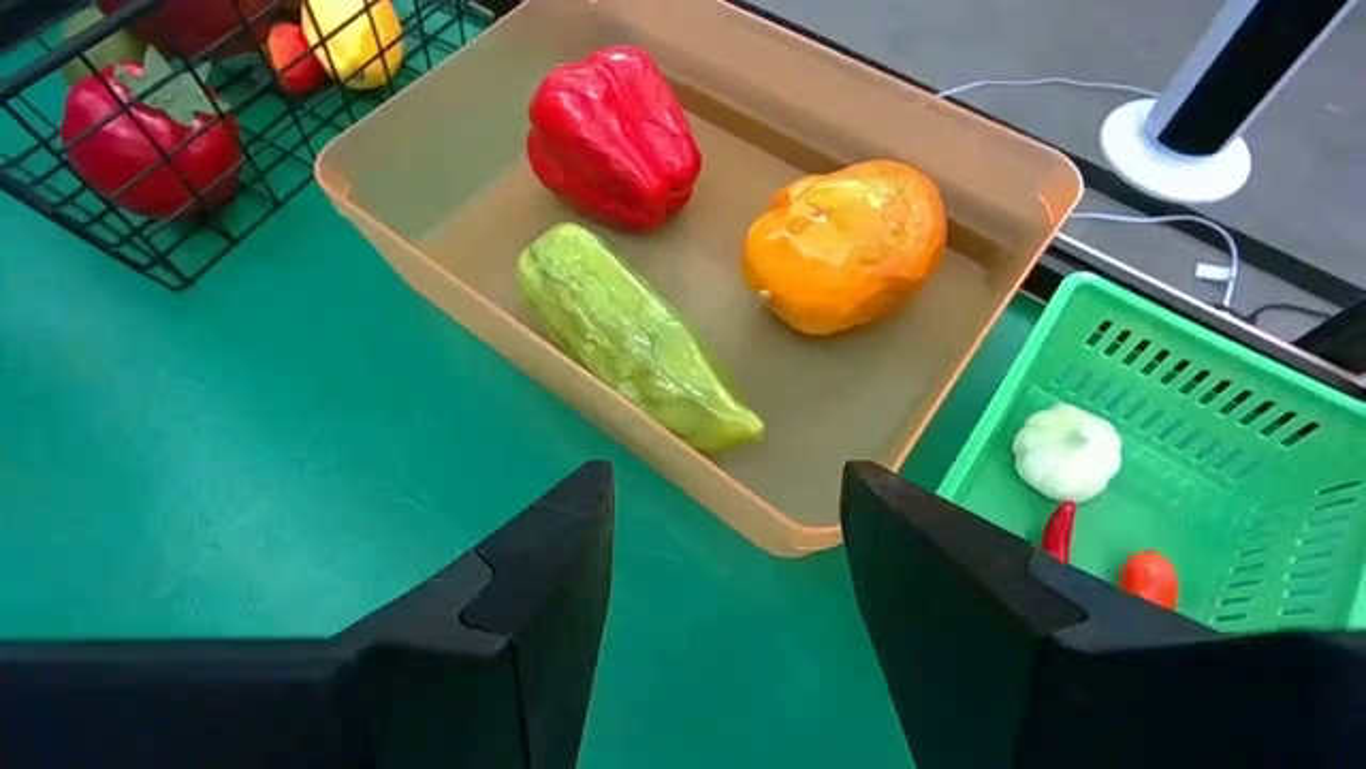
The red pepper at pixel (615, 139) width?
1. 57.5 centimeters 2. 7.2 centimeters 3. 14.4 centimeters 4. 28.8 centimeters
2.
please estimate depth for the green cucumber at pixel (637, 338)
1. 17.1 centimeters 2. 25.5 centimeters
2.
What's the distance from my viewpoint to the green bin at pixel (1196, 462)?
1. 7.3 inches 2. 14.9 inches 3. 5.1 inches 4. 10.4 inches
4.
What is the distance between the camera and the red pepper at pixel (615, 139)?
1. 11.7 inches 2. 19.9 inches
1.
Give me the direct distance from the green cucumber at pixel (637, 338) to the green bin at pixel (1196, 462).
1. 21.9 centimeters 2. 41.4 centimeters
1.
